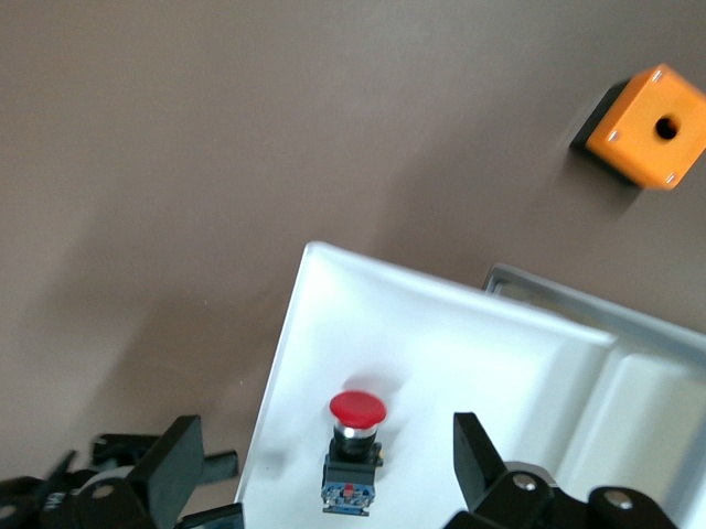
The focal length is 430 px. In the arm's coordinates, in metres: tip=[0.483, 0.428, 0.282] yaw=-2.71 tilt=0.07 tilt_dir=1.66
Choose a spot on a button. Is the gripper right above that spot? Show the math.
Button: pixel (355, 445)
Spot straight below the gripper: (342, 319)
Gap right in the image ≈ 0.009 m
Gap up in the image ≈ -0.077 m
Image right, in the arm's axes = (cos(yaw), sin(yaw)) = (cos(-2.71), sin(-2.71)) = (-0.908, -0.418)
Image up, in the arm's axes = (-sin(yaw), cos(yaw)) = (0.418, -0.908)
Move = gap right · image right + gap up · image up = 0.009 · (-0.908, -0.418) + (-0.077) · (0.418, -0.908) = (-0.040, 0.066) m
Goal = tip + move = (0.483, 0.428) + (-0.040, 0.066) = (0.443, 0.494) m
Length of the move = √((-0.040)² + 0.066²) = 0.077 m
Lined up (within 0.02 m)? 0.077 ≥ 0.02, so no
